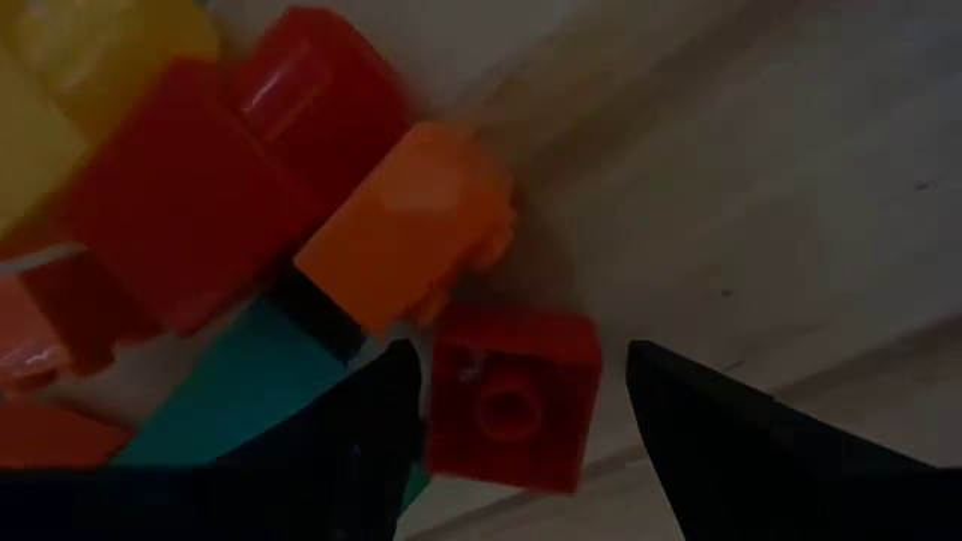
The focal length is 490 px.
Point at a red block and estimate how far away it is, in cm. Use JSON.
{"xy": [516, 373], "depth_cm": 9.4}
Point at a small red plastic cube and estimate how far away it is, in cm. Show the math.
Location: (319, 96)
Edge pixels: (272, 149), (373, 48)
Size in the image = √((373 - 272)² + (149 - 48)²) = 143 px
True size ≈ 2.4 cm
Depth = focal length · true size / size in the image = 490 · 2.4 / 143 = 8.2 cm
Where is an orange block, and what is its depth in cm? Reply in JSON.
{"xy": [418, 227], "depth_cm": 7.7}
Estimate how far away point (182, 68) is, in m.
0.08
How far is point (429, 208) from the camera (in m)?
0.07
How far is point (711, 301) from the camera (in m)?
0.11
